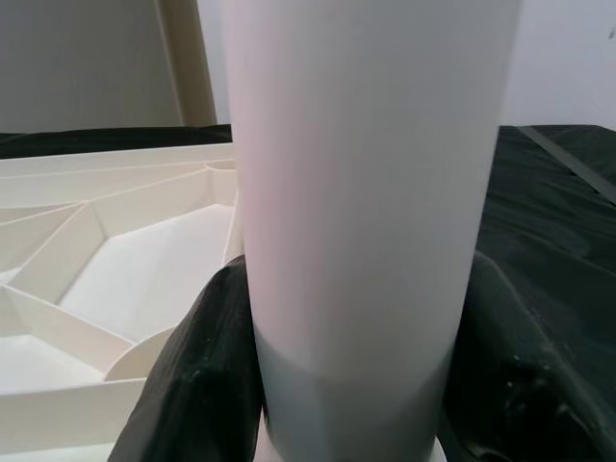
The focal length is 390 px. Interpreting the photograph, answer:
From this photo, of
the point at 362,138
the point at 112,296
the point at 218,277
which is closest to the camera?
the point at 362,138

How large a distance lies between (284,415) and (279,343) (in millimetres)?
15

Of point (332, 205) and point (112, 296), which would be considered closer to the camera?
point (332, 205)

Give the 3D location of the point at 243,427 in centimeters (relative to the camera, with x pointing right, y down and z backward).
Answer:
(-1.0, 3.2, -6.1)

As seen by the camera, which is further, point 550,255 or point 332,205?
point 550,255

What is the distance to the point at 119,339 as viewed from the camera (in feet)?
0.547

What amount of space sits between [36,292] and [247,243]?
21.1 centimetres

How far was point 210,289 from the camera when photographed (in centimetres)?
7.0

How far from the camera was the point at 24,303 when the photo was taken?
0.653 ft

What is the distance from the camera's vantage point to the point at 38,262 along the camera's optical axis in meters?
0.231

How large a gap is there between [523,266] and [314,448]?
0.222 m

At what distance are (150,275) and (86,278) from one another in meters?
0.041

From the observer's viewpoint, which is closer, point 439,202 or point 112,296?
point 439,202

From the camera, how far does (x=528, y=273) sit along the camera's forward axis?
0.772 feet

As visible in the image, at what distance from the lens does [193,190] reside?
1.035 feet

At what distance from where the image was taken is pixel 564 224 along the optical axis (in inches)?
11.56

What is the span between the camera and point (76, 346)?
0.184 meters

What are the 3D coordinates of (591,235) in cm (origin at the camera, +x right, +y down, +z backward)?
(20.0, 0.7, -27.8)

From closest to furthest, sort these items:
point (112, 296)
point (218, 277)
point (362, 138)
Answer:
1. point (362, 138)
2. point (218, 277)
3. point (112, 296)

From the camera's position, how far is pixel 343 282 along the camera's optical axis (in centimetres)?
5.3

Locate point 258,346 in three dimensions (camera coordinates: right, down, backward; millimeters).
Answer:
(-8, 20, -64)

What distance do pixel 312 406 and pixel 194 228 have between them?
0.246 m

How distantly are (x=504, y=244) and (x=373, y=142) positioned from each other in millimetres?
253
